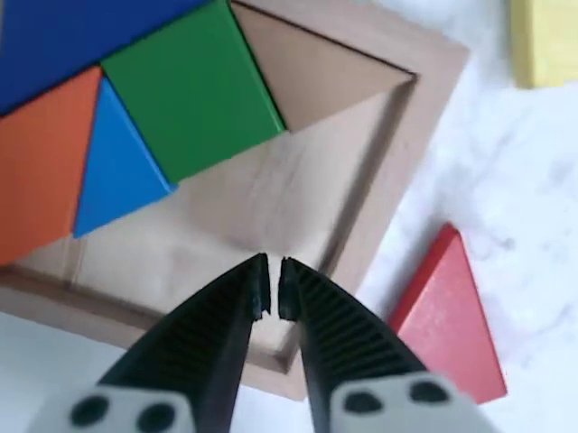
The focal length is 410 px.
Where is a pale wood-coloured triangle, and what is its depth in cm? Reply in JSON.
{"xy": [316, 77], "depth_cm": 11.3}
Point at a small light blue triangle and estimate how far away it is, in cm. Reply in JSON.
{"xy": [117, 162], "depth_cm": 11.9}
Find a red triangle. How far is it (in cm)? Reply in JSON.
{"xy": [447, 316], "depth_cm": 13.4}
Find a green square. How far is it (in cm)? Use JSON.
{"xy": [190, 90], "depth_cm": 11.1}
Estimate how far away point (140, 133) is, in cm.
11.6
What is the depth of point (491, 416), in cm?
15.4
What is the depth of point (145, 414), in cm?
7.0
